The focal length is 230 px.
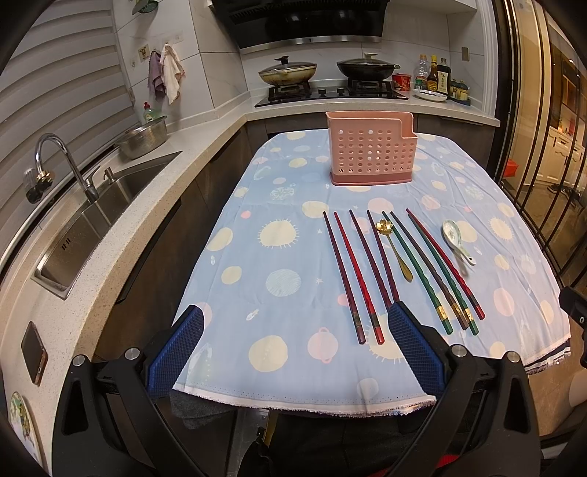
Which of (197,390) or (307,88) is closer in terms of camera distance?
(197,390)

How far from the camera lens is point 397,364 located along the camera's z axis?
20.2cm

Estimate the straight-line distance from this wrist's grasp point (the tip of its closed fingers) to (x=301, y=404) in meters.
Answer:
0.152

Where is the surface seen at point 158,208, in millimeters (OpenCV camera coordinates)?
(-286, -62, 413)

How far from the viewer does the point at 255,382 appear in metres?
0.211

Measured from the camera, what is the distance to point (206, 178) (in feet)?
2.077

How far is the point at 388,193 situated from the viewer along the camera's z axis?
418 mm

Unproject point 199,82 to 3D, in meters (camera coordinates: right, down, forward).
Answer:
(-0.430, -0.708, 0.778)

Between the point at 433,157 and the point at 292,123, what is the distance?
24.96 inches

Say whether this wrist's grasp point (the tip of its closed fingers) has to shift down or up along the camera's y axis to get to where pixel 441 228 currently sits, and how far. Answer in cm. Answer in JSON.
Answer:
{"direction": "up", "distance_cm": 5.2}

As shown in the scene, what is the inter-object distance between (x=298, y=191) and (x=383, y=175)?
0.183 meters

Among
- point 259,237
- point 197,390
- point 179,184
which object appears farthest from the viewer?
point 179,184

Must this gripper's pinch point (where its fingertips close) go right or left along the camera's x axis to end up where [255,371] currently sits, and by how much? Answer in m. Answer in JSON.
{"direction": "left", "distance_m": 0.043}

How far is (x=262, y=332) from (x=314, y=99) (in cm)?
101.3

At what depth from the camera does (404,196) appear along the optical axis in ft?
1.324

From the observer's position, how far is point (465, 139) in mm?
822

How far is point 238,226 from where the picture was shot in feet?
1.320

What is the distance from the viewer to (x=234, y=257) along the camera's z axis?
1.148ft

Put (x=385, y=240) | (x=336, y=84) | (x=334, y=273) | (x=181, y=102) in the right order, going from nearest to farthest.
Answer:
(x=334, y=273)
(x=385, y=240)
(x=181, y=102)
(x=336, y=84)

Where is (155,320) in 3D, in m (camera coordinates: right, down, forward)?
(-0.300, 0.177, 0.399)

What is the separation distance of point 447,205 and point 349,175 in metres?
0.214

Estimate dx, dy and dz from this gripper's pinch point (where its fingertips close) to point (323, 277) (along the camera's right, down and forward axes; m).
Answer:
(0.040, 0.019, 0.172)

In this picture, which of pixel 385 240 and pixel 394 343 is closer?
pixel 394 343

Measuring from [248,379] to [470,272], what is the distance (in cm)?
33.7

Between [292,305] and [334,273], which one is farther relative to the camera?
[334,273]

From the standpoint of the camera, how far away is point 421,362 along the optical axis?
71 mm

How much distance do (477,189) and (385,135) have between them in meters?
0.277
